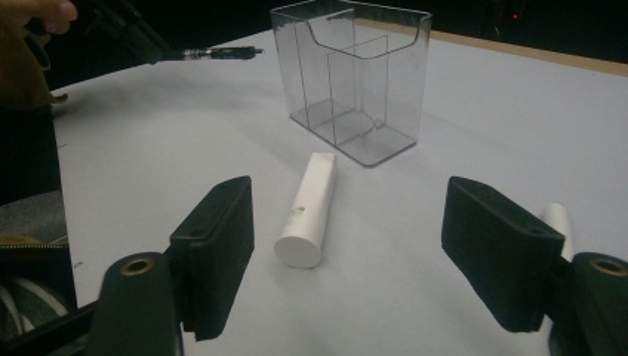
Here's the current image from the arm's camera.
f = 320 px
### What is the true 3D distance from the surface at x=79, y=224 to the stubby white cylinder at x=307, y=208? I need it in cm. Answer in JSON.
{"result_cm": 17.7}

### I'd like the distance from the camera to the stubby white cylinder at x=307, y=208. I need it in cm. Answer in JSON.
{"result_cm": 19.0}

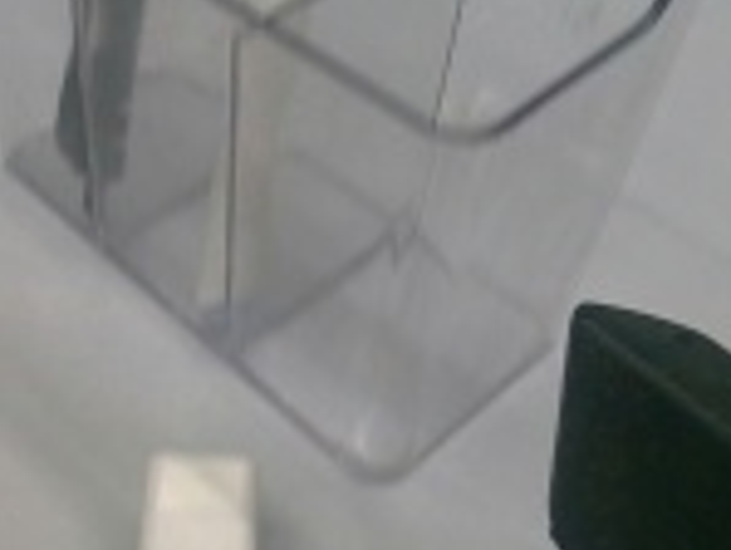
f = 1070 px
### What is the true 3D distance from the surface at x=600, y=419 to the surface at x=340, y=27? I need it in cm. Answer in JSON.
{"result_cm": 10.3}

### I'd like the distance from the camera to the surface at x=600, y=419. I need it in cm. Answer in JSON.
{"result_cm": 9.5}

